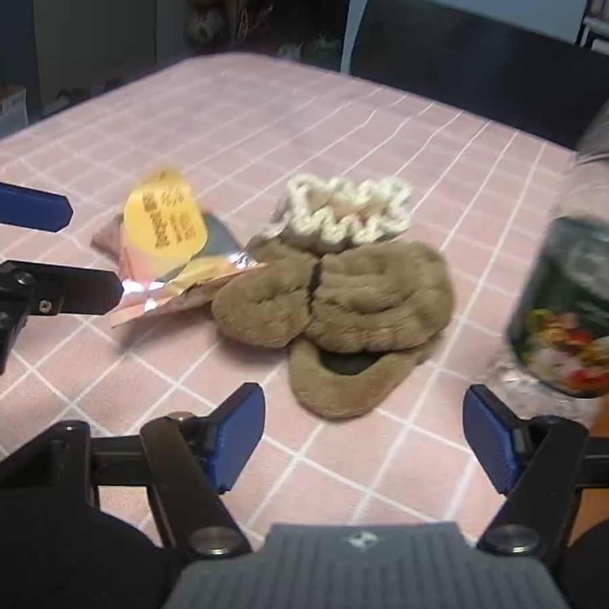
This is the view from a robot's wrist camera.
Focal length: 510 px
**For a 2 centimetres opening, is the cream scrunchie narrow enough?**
nope

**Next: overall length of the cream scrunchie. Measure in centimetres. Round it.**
~8 centimetres

